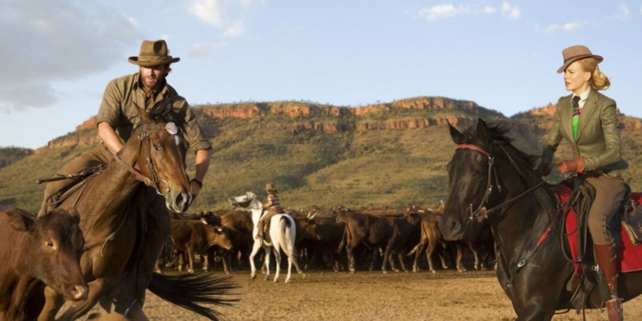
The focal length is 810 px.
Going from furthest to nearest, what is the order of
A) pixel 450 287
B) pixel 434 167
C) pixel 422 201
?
pixel 434 167 > pixel 422 201 > pixel 450 287

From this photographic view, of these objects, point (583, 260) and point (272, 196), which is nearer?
point (583, 260)

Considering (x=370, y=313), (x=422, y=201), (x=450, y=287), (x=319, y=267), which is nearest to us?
(x=370, y=313)

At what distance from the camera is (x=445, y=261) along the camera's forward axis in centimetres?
2826

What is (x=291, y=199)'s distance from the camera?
63.0m

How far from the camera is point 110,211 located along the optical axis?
6193 mm

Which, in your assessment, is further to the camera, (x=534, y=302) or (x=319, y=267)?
(x=319, y=267)

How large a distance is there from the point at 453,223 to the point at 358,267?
70.2ft

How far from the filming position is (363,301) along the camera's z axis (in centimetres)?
1542

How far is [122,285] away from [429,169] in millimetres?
70649

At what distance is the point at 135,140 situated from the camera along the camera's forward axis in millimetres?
6033

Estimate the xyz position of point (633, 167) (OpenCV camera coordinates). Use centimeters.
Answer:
(2898, 63, 7536)

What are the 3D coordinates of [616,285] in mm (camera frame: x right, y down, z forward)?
(2395, 1014, 6587)

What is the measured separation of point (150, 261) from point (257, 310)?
7.31 m

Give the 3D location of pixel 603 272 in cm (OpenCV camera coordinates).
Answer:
(227, 90, 653)

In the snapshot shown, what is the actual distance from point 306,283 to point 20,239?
14990 mm

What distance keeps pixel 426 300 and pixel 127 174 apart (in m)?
10.7

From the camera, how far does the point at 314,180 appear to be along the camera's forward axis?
2982 inches

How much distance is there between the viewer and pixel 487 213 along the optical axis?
649cm

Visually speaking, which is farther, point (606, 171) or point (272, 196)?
point (272, 196)

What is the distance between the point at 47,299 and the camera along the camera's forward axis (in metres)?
5.88

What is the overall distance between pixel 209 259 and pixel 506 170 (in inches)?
791

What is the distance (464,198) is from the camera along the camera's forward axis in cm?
631
